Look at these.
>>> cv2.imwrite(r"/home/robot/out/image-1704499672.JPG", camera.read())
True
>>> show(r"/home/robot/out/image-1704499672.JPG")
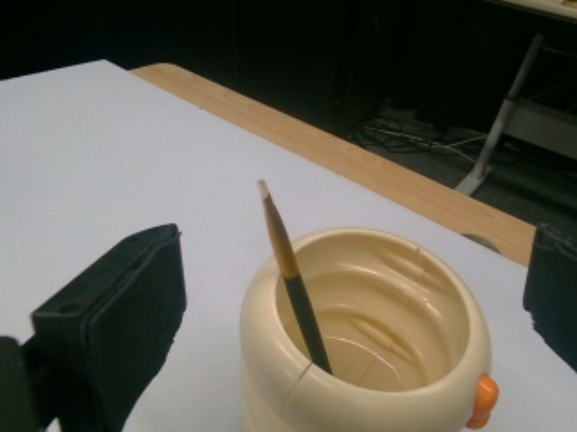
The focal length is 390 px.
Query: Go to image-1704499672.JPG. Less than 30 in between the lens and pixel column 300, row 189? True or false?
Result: true
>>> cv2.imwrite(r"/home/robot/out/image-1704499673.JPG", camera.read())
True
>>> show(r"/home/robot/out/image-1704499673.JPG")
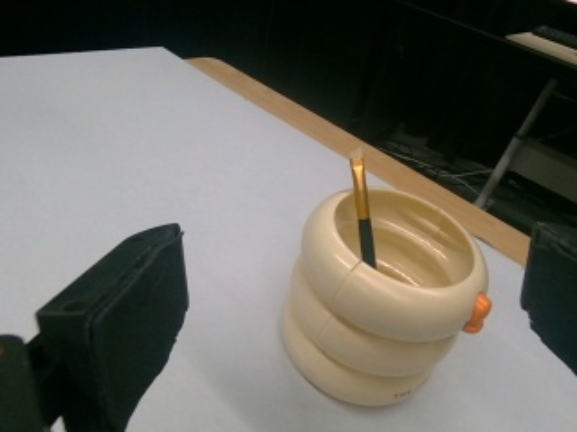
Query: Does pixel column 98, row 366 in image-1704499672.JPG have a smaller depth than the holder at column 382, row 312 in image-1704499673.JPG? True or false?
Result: true
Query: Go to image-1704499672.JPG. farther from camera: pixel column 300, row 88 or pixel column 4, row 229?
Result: pixel column 300, row 88
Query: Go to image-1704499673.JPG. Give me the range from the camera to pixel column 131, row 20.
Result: 50.2 in
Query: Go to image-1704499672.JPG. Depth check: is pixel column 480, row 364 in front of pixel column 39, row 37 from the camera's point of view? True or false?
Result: true
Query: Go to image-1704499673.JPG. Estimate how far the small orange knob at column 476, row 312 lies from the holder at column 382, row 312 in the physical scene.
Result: 1.9 in
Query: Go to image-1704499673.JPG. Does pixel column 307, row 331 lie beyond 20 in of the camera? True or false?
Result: false
